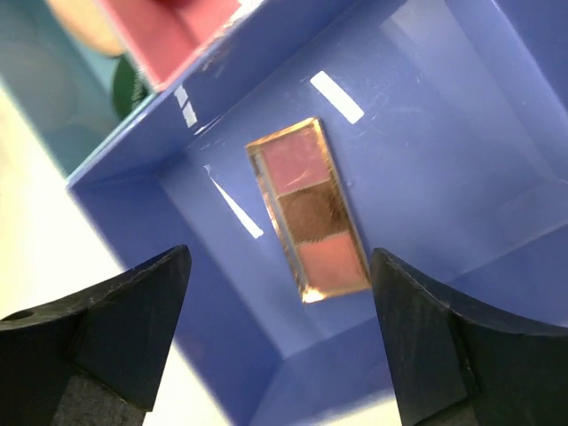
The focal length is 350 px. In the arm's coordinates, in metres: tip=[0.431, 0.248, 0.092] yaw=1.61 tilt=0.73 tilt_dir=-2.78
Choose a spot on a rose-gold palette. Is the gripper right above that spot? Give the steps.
Rose-gold palette: at (293, 161)
Spot straight below the gripper: (312, 223)
Gap right in the picture: about -0.012 m
Gap up in the picture: about 0.036 m
Picture right, in the arm's axes = (cos(yaw), sin(yaw)) = (cos(1.61), sin(1.61)) = (-0.039, 0.999)
Picture up, in the arm's axes = (-sin(yaw), cos(yaw)) = (-0.999, -0.039)
Move = gap right * picture right + gap up * picture up = -0.012 * (-0.039, 0.999) + 0.036 * (-0.999, -0.039) = (-0.035, -0.013) m
New position = tip + move = (0.431, 0.248) + (-0.035, -0.013) = (0.396, 0.235) m
Distance to move = sqrt((-0.035)^2 + (-0.013)^2) = 0.037 m
Lined up (within 0.02 m)? 0.037 >= 0.02, so no
